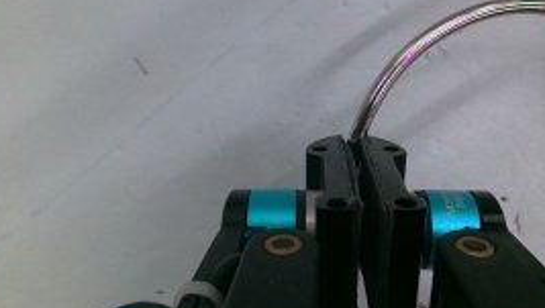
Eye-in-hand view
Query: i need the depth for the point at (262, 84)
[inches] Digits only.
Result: 4.8
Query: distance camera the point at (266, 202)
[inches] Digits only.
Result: 3.4
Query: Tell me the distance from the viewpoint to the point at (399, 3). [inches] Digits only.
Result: 4.6
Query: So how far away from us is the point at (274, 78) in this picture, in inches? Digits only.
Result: 4.8
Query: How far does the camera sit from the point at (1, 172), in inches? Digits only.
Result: 5.2
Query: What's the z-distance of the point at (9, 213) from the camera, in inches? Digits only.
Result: 5.3
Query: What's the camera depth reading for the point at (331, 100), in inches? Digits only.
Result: 4.8
